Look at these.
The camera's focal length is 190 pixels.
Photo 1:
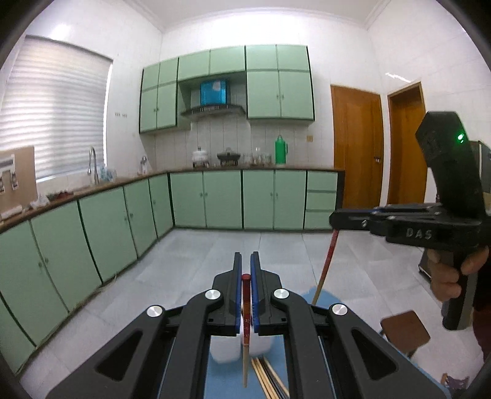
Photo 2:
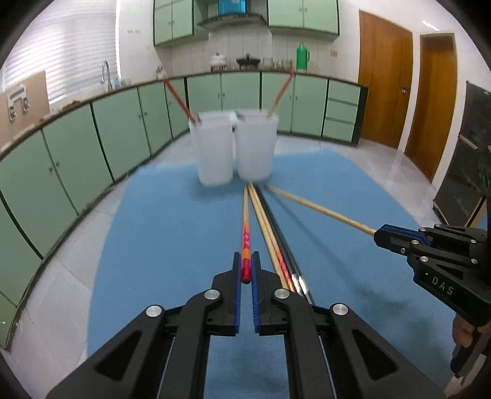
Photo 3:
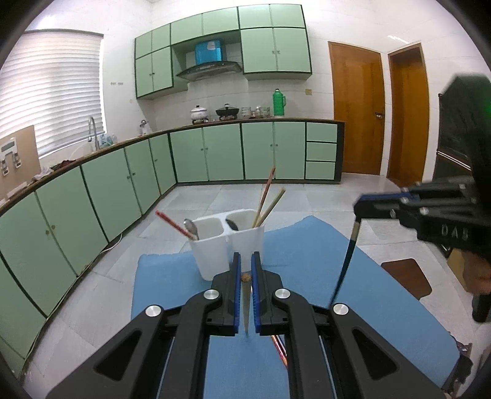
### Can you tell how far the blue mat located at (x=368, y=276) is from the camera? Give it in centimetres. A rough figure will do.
About 34 centimetres.

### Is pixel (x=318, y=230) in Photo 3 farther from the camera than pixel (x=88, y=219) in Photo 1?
Nope.

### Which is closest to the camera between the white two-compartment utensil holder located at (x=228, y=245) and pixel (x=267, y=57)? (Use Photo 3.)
The white two-compartment utensil holder located at (x=228, y=245).

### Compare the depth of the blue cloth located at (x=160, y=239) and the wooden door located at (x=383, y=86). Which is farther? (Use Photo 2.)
The wooden door.

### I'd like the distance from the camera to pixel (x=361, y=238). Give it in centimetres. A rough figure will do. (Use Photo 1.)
About 194 centimetres.

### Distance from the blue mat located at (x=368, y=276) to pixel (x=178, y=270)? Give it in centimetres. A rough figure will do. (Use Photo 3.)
About 45 centimetres.

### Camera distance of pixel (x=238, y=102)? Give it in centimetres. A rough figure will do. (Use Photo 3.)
About 231 centimetres.

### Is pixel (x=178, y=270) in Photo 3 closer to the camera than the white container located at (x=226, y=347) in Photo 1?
Nope.

